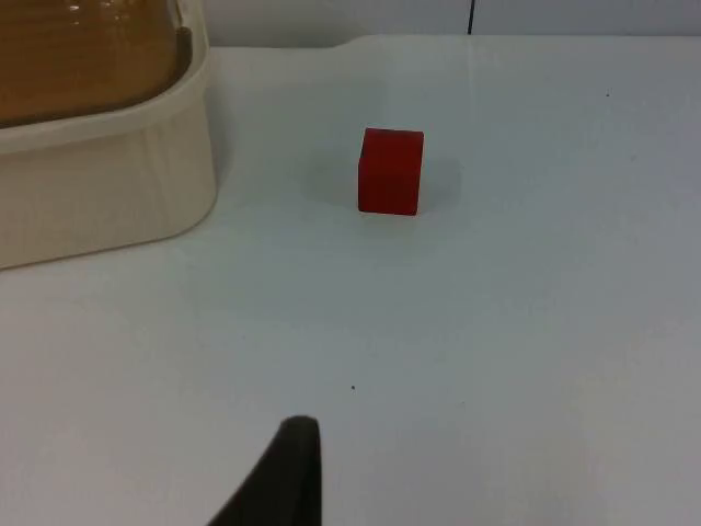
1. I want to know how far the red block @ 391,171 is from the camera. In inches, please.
20.1 in.
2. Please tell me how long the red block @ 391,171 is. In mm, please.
66 mm.
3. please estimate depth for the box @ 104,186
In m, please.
0.470 m.
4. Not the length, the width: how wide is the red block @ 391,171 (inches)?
1.9 in.
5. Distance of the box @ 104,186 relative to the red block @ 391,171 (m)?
0.208 m.
